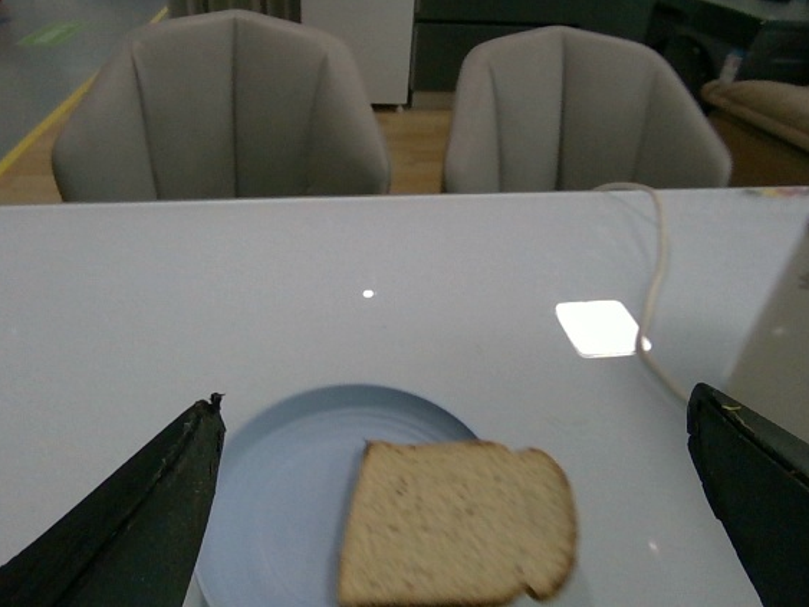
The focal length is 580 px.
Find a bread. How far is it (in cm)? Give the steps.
Location: (459, 521)
Edges: (348, 524), (575, 524)
Span in the image = 575 - 348 = 227 px
True span ≈ 13.2 cm
Distance from the camera = focal length · true span / span in the image = 580 · 13.2 / 227 = 33.7 cm
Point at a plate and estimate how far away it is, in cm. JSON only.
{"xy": [289, 466], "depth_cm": 39.9}
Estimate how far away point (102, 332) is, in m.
0.514
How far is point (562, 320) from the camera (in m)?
0.557
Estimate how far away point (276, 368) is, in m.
0.485
